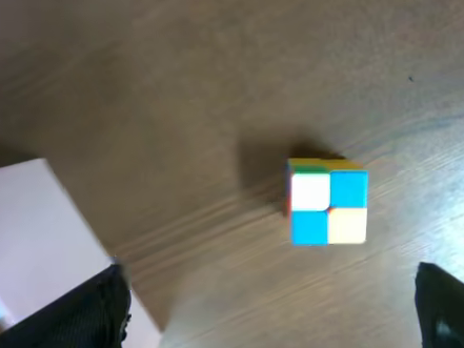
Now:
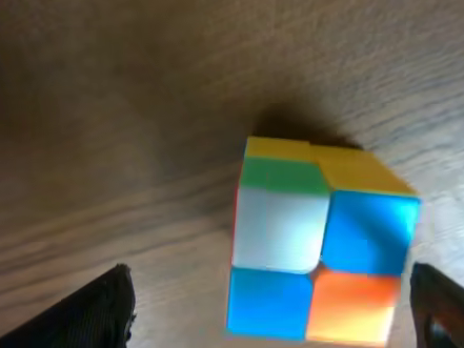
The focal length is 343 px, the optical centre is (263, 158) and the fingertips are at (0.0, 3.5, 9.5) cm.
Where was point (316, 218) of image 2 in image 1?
[325, 184]
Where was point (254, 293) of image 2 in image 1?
[304, 222]
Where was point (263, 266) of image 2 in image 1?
[306, 209]
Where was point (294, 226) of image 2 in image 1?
[317, 189]
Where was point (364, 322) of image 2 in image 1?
[352, 231]
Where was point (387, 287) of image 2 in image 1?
[359, 212]
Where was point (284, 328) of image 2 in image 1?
[318, 239]
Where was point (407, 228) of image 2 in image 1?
[365, 185]
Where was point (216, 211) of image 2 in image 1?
[273, 202]
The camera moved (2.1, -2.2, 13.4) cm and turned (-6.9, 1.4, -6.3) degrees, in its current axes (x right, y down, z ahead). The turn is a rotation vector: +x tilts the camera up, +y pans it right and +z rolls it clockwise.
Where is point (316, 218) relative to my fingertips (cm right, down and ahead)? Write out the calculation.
Same point in image 1: (325, 184)
Lens distortion: small
With the camera's turn undone = (325, 184) rotated by (6.9, -1.4, 6.3) degrees = (315, 149)
Parallax in y = 149 - 218 = -69 px
Pixels from centre = 149 - 158 = -9 px
Depth = (focal length * move down - pixels from centre * move ahead) / parallax = (343 * (-2.2) - (-9) * 13.4) / (-69) = (-754.6 - (-120.6)) / (-69) = -634 / (-69) = 9.2 cm
Right of the camera = (x - centre x) * depth / focal length = (316 - 263) * 9.2 / 343 = 1.4 cm
Down from the camera = (y - centre y) * depth / focal length = (218 - 158) * 9.2 / 343 = 1.6 cm
From the fingertips = (right, down, depth) - fingertips = (1.4, 1.6, 9.2) - (0.0, 3.5, 9.5) = (1.4, -1.9, -0.3) cm
Is that point where the fingertips would close? no
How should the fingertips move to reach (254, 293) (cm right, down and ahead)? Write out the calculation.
Same point in image 1: (304, 222)
Lens distortion: small
With the camera's turn undone = (304, 222) rotated by (6.9, -1.4, 6.3) degrees = (290, 184)
Parallax in y = 184 - 293 = -109 px
Pixels from centre = 184 - 158 = 26 px
Depth = (focal length * move down - pixels from centre * move ahead) / parallax = (343 * (-2.2) - 26 * 13.4) / (-109) = (-754.6 - 348.4) / (-109) = -1103 / (-109) = 10.1 cm
Right of the camera = (x - centre x) * depth / focal length = (254 - 263) * 10.1 / 343 = -0.3 cm
Down from the camera = (y - centre y) * depth / focal length = (293 - 158) * 10.1 / 343 = 4.0 cm
From the fingertips = (right, down, depth) - fingertips = (-0.3, 4.0, 10.1) - (0.0, 3.5, 9.5) = (-0.3, 0.5, 0.6) cm
Is that point where the fingertips would close? yes
